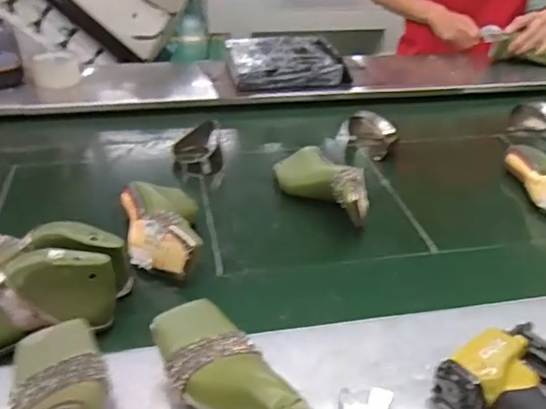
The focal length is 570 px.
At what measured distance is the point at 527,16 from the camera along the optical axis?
56.55 inches

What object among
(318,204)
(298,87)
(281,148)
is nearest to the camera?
(318,204)

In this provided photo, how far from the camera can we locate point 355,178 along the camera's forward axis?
2.689 feet

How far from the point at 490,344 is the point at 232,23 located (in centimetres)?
179.2

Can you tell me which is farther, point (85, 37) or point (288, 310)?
point (85, 37)

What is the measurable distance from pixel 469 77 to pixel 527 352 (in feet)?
3.43

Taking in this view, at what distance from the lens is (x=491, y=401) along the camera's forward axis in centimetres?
51.2

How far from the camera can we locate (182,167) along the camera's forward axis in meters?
1.01

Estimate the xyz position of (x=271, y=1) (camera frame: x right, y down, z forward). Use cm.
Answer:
(-0.6, -74.4, 208.6)

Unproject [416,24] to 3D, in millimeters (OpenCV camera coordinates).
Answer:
(418, -523, 1633)

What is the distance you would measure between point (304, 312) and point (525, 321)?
255 millimetres

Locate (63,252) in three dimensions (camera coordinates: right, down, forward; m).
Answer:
(-0.229, 0.053, 0.640)

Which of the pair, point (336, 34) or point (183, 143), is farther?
point (336, 34)

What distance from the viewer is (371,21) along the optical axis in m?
2.12

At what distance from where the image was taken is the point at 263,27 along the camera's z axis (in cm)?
212.2

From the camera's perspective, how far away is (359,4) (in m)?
2.07

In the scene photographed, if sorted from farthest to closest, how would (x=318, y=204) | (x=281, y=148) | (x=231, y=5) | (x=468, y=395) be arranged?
1. (x=231, y=5)
2. (x=281, y=148)
3. (x=318, y=204)
4. (x=468, y=395)

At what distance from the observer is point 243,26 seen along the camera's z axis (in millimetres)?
2120

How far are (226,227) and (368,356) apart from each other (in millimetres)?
332

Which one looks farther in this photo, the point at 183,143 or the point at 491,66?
the point at 491,66

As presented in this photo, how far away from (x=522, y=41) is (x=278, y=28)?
3.186 feet

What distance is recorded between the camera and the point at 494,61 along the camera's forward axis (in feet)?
4.68

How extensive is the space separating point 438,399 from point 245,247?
1.194ft
